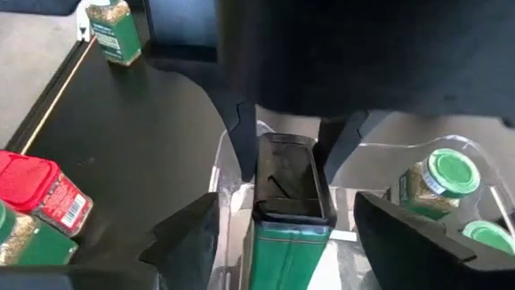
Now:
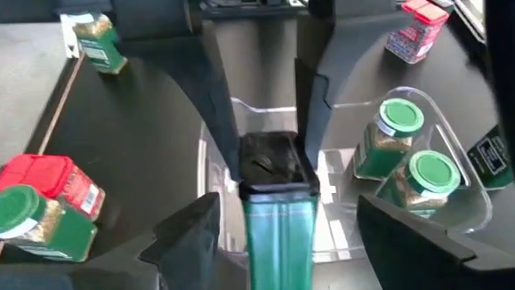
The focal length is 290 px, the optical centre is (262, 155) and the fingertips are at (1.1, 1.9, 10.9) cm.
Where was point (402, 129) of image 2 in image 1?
[451, 188]
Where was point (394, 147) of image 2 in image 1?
[437, 205]
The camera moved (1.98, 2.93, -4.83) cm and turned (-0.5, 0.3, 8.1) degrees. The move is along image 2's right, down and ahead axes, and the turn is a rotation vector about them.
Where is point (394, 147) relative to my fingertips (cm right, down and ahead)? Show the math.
Same point in image 1: (437, 205)
Lens distortion: small
Corrected for the turn = (437, 205) rotated by (0.5, -0.3, -8.1) degrees = (440, 177)
Parallax in x = 440 - 394 = 46 px
Pixels from centre = 440 - 262 = 178 px
Depth = (focal length × move right - pixels from centre × move ahead) / parallax = (290 × 1.98 - 178 × (-4.83)) / 46 = (574.2 - (-859.74)) / 46 = 1433.94 / 46 = 31.2 cm
Right of the camera = (x - centre x) × depth / focal length = (394 - 262) × 31.2 / 290 = 14.2 cm
Down from the camera = (y - centre y) × depth / focal length = (147 - 155) × 31.2 / 290 = -0.9 cm
Offset = (right, down, depth) - fingertips = (14.2, -0.9, 31.2) - (1.1, 1.9, 10.9) = (13.1, -2.8, 20.3) cm
If I closed now, would that point be between the fingertips? no
